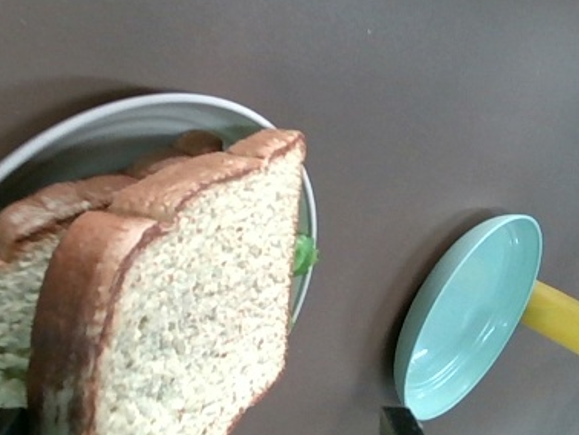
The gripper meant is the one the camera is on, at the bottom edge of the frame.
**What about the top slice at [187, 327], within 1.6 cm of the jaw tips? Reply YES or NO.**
NO

